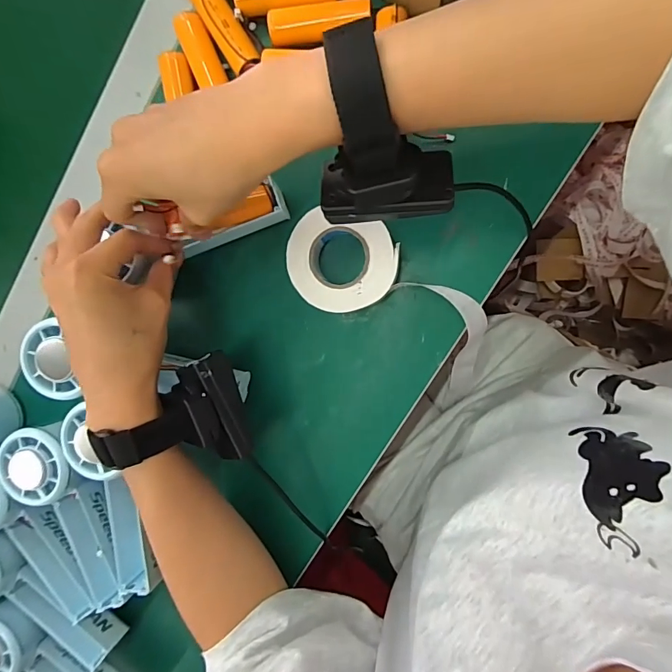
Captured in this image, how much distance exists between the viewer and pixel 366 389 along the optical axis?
12.96 inches

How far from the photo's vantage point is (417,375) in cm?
31.7

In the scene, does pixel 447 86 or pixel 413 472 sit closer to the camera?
pixel 447 86

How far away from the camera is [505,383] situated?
0.45m

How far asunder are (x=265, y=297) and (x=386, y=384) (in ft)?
0.38

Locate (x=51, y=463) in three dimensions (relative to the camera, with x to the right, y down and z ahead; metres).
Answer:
(-0.204, 0.093, 0.316)

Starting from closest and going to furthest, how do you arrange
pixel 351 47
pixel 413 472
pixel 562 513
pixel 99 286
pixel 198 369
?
1. pixel 351 47
2. pixel 562 513
3. pixel 99 286
4. pixel 198 369
5. pixel 413 472

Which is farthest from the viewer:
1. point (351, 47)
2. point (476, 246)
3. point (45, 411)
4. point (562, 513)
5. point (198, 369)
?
point (45, 411)

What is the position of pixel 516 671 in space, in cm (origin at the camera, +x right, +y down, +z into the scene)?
(7.8, 14.5, 17.8)

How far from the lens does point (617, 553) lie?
17.9cm

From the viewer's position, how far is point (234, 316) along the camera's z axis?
348mm

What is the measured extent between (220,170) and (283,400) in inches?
7.18

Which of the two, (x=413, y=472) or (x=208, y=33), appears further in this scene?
(x=413, y=472)

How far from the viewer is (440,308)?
0.30 metres

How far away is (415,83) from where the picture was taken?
0.580 ft

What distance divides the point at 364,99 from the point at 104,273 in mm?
168

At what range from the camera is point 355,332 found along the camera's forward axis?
32.6 cm

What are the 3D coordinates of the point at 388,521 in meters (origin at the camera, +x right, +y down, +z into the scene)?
(0.062, 0.213, 0.481)

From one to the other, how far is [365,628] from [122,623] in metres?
0.21

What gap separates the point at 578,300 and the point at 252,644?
751 millimetres

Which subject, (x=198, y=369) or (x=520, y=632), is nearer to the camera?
(x=520, y=632)

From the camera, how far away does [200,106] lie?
0.694 feet

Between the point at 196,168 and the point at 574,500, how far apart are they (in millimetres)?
236
